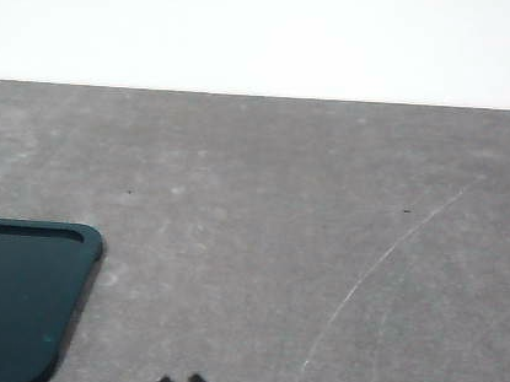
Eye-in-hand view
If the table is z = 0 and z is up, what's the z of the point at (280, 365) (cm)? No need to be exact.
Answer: 0
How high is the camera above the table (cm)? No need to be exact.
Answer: 21
